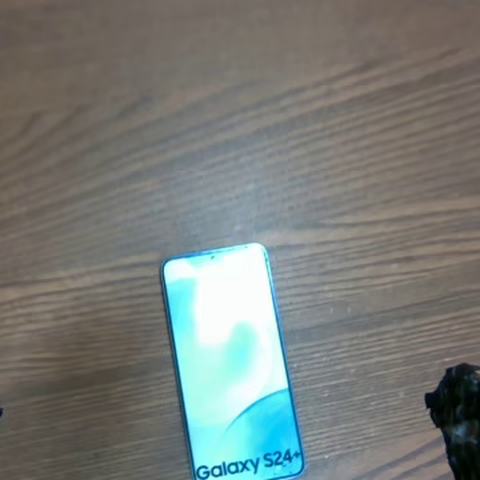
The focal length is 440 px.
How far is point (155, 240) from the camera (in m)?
0.314
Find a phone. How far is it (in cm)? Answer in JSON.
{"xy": [236, 400], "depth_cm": 29.2}
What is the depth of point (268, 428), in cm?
29.0
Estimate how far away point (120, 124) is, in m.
0.326
